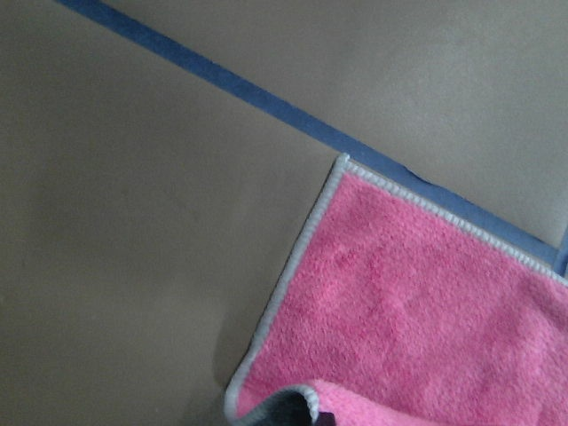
Question: At what distance from the camera does the spot at <248, 216> appear?
Answer: Depth: 21.3cm.

Question: distance from camera to the spot at <404, 378>?
Answer: Close to 22.5cm.

Question: Between the spot at <548, 290> and the spot at <16, 251>, which is further from where the shot was taken?
Answer: That's the spot at <548, 290>.

Question: What's the z-distance of the spot at <393, 51> from the camera?
Answer: Depth: 23.0cm.

Question: Depth of the spot at <193, 232> from the viewer?
Answer: Its depth is about 20.8cm.

